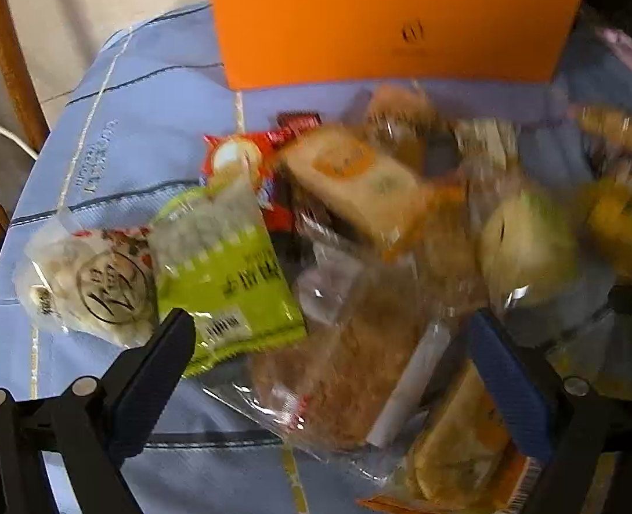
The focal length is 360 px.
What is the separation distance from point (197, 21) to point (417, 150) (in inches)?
13.82

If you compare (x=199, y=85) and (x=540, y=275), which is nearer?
(x=540, y=275)

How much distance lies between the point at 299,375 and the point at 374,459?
59 mm

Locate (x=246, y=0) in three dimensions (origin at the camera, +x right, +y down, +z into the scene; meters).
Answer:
(-0.053, -0.185, 0.209)

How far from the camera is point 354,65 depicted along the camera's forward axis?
0.271 metres

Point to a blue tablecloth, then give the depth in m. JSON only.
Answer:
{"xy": [115, 158], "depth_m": 0.254}

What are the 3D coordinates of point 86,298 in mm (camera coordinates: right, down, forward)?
(-117, 24, 156)

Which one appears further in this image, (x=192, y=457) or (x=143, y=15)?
(x=143, y=15)

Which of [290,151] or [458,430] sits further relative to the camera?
[290,151]

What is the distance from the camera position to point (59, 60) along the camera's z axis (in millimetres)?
401

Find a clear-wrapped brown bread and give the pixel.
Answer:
(346, 367)

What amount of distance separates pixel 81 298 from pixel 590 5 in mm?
696

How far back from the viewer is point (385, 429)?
12.9cm

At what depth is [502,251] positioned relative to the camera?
0.524 ft

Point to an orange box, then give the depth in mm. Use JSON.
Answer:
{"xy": [387, 25], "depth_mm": 237}

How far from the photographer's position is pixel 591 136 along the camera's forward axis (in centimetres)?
23.4

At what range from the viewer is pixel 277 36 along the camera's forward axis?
0.787ft

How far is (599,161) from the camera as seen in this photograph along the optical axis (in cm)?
22.0

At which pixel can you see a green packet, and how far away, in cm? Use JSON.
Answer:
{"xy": [225, 268], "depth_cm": 16.4}

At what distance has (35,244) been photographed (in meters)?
0.159

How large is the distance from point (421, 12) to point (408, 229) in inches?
7.75
